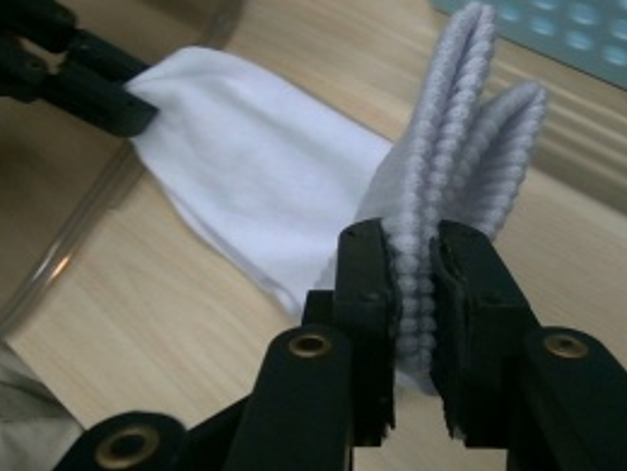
distant one of pixel column 608, row 394, pixel column 329, row 148: pixel column 329, row 148
est. distance pixel column 587, row 312 to pixel column 321, row 353: 15 cm
range to pixel column 379, row 129: 23 cm
measured distance pixel column 49, row 10 to pixel column 379, row 129: 14 cm
